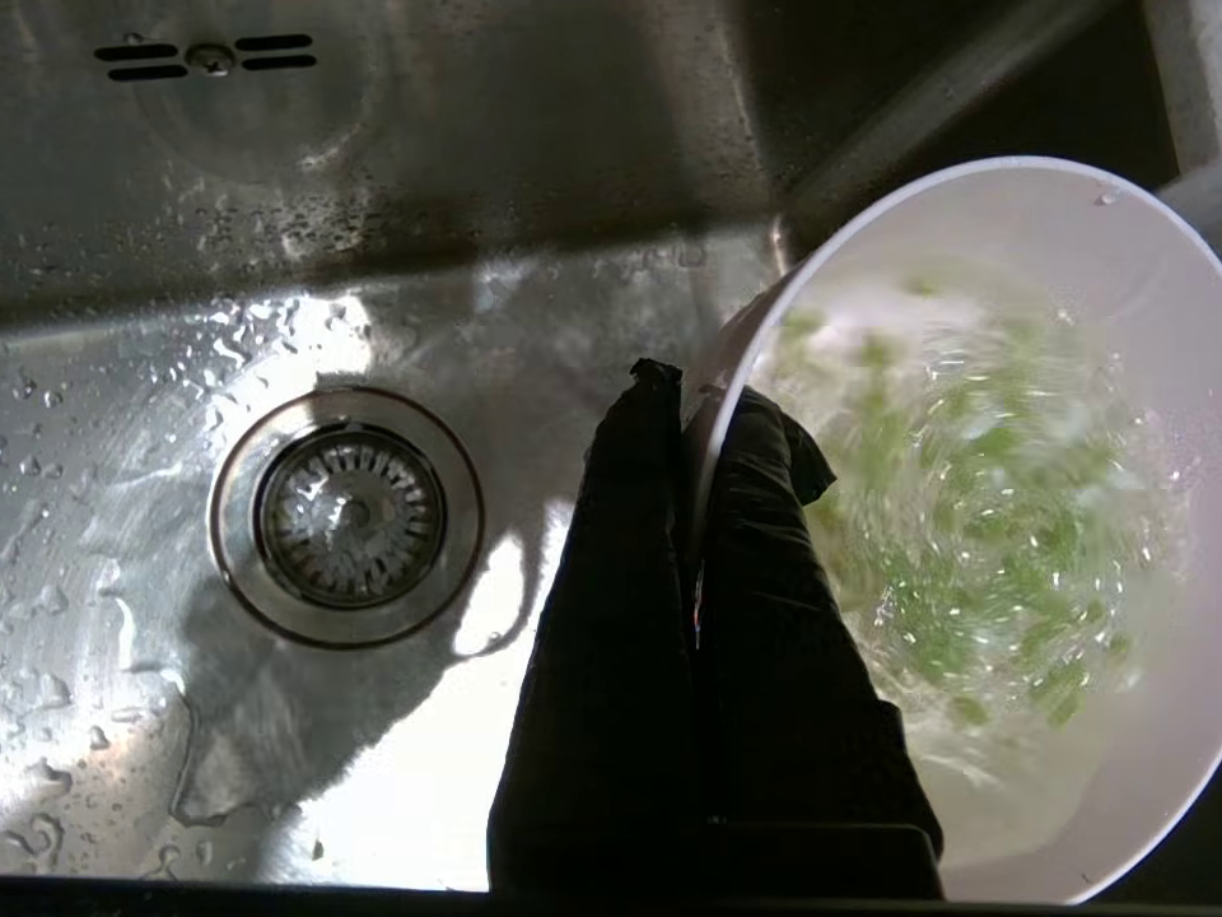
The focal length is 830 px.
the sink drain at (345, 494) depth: 37.5 centimeters
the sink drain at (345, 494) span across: 11.8 centimeters
